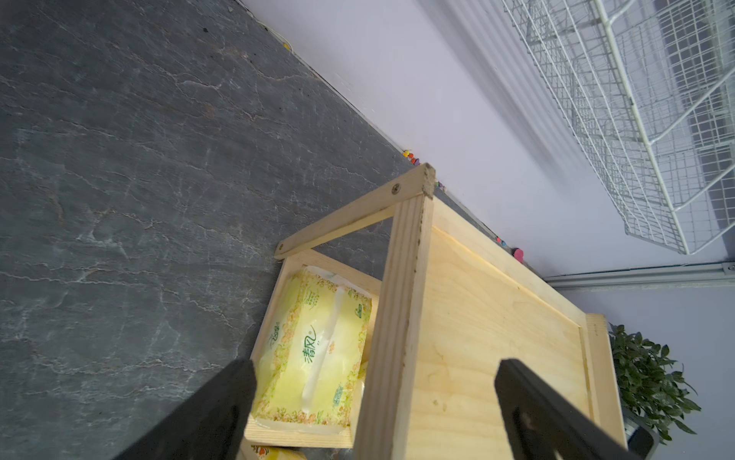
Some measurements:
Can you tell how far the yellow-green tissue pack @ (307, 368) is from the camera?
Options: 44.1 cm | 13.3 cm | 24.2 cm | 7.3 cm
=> 24.2 cm
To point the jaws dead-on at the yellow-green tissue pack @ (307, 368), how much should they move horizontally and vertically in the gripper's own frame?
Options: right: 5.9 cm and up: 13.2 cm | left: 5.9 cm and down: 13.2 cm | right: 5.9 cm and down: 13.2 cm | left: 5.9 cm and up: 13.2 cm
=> left: 5.9 cm and down: 13.2 cm
